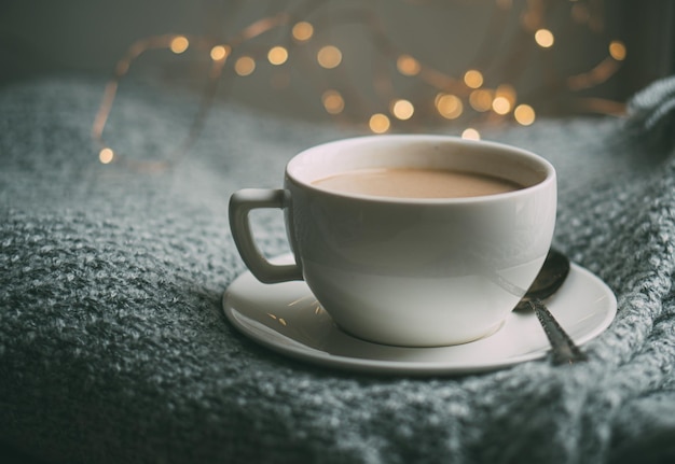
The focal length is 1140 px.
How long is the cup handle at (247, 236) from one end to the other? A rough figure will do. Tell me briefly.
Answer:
It's 39 mm long.
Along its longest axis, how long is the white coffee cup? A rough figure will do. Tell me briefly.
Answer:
117 mm, roughly.
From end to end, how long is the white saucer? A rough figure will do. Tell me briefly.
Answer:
That's around 144 mm.
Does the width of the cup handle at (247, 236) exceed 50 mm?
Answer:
No
